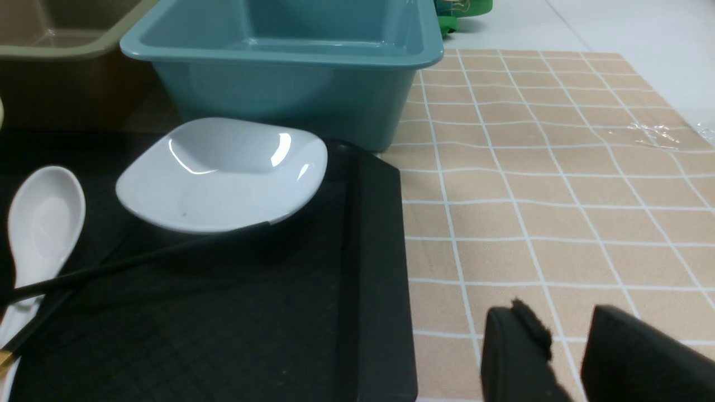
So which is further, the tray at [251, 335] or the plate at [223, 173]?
the plate
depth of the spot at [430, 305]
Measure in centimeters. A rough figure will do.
30 centimeters
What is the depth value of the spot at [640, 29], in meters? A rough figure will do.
0.69 meters
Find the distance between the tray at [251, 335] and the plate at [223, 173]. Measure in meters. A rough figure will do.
0.15 meters
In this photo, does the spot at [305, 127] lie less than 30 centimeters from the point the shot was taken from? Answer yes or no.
no
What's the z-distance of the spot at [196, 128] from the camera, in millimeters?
388 millimeters
